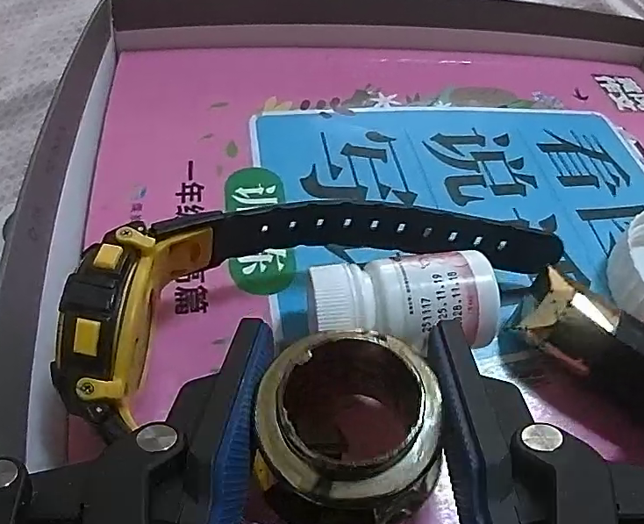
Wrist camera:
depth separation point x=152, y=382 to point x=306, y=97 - 7.8 cm
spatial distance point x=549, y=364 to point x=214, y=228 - 10.2 cm
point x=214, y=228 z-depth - 13.7 cm
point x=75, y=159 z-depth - 16.5 cm
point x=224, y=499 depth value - 7.8 cm
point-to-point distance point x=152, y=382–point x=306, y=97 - 13.1 cm
